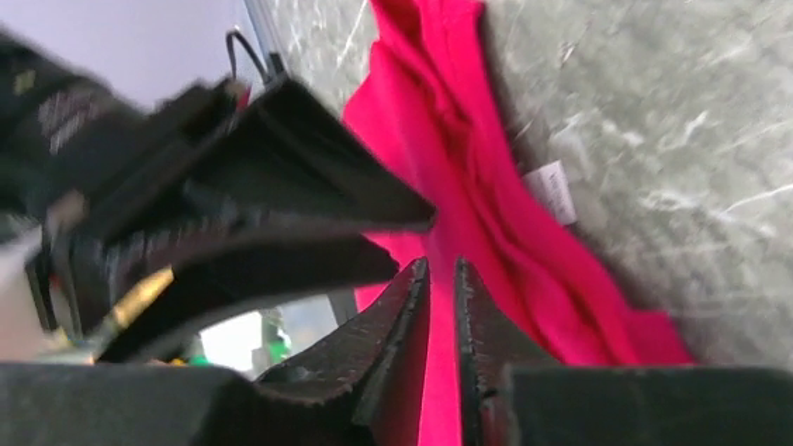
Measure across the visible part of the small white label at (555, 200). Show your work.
Physical size: about 2.5 cm
Opposite edges: (540, 167), (566, 223)
Size in pixels = sqrt((566 - 540)^2 + (223 - 167)^2) = 62 px
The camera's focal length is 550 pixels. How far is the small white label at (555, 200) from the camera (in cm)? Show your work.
Distance = focal length * physical size / size in pixels = 550 * 2.5 / 62 = 22.2 cm
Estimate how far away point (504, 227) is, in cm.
23.0
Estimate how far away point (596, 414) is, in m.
0.032
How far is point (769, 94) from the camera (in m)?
0.135
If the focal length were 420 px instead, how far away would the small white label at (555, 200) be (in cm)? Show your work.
Distance = focal length * physical size / size in pixels = 420 * 2.5 / 62 = 16.9 cm
